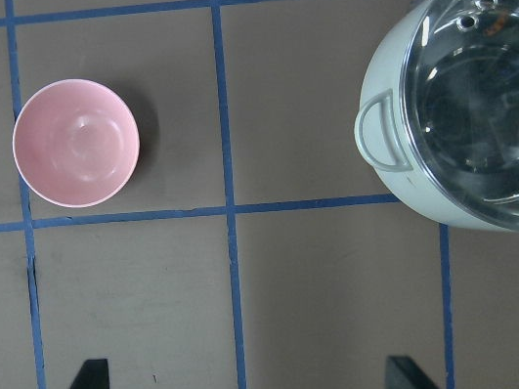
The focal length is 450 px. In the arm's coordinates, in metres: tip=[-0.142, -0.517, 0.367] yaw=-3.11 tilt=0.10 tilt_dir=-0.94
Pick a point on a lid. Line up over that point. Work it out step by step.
Lid: at (461, 64)
Where the gripper would land: (237, 246)
Error right in the picture ≈ 0.232 m
Error up in the picture ≈ 0.193 m
Picture right, in the arm's axes = (cos(yaw), sin(yaw)) = (cos(-3.11), sin(-3.11)) = (-1.000, -0.032)
Picture up, in the arm's axes = (-sin(yaw), cos(yaw)) = (0.032, -1.000)
Move = error right × picture right + error up × picture up = 0.232 × (-1.000, -0.032) + 0.193 × (0.032, -1.000) = (-0.226, -0.200) m
Target = tip + move = (-0.142, -0.517) + (-0.226, -0.200) = (-0.368, -0.717) m
Distance to move = √((-0.226)² + (-0.200)²) = 0.302 m
Lined up before the move (within 0.02 m)? 0.302 ≥ 0.02, so no
